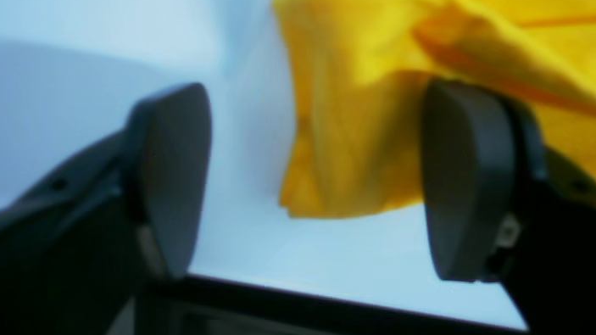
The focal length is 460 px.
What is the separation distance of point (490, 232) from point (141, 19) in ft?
0.315

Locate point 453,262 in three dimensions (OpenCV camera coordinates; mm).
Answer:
(30, 18, 86)

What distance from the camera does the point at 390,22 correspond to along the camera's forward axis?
10.0 cm

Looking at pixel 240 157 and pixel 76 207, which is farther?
pixel 240 157

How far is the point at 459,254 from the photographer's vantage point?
0.085m

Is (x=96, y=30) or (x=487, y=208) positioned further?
(x=96, y=30)

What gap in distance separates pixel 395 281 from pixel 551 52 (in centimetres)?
7.6

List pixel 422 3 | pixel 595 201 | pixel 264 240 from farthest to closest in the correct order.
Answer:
pixel 264 240, pixel 422 3, pixel 595 201

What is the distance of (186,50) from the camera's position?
4.67 inches

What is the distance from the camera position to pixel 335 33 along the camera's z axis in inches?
4.02

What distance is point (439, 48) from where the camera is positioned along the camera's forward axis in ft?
0.327

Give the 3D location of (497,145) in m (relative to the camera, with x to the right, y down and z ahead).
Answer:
(0.034, -0.004, 0.077)

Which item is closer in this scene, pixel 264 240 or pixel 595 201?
pixel 595 201

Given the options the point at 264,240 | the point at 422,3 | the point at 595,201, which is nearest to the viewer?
the point at 595,201

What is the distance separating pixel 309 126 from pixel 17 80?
83 mm

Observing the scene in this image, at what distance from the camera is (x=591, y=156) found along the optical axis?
0.104 metres

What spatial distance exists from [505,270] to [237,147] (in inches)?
2.90

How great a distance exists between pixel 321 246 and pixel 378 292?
22mm

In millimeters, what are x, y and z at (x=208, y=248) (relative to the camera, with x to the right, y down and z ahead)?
(-27, 24, 144)

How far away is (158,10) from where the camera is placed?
11.6 centimetres

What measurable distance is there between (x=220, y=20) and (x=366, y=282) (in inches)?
3.33

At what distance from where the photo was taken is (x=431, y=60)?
101mm

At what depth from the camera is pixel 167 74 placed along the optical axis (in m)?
0.122
